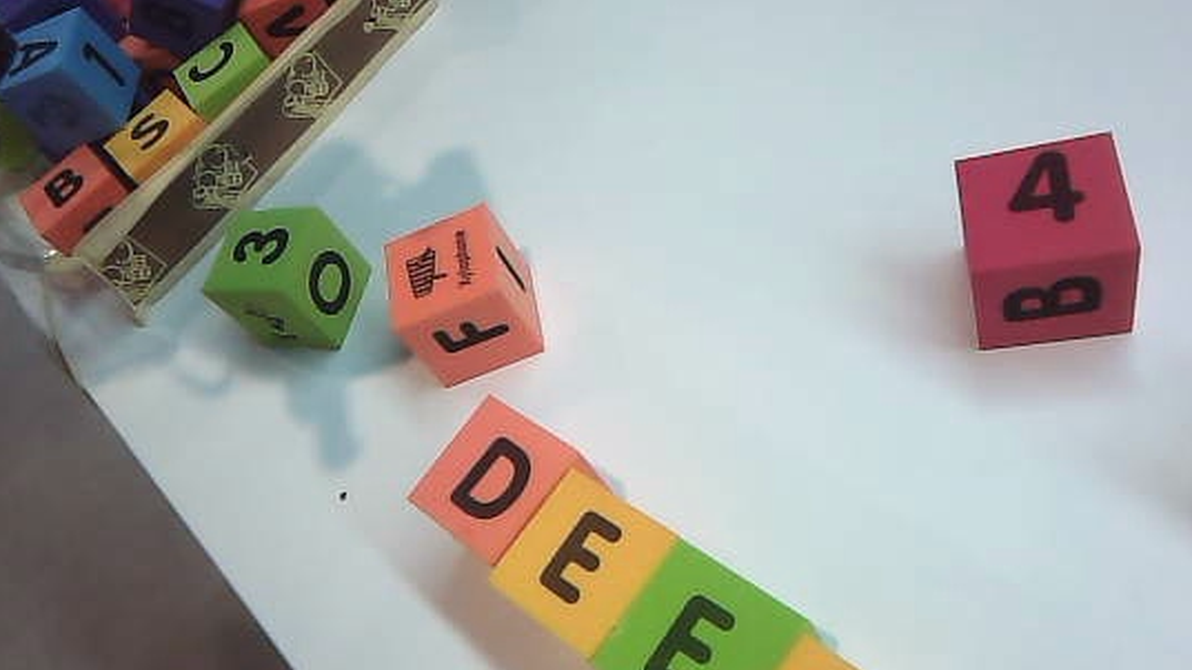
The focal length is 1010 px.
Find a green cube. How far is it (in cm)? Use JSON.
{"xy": [285, 276], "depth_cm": 46.9}
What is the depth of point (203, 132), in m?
0.560
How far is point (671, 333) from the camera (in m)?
0.434
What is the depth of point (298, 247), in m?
0.476
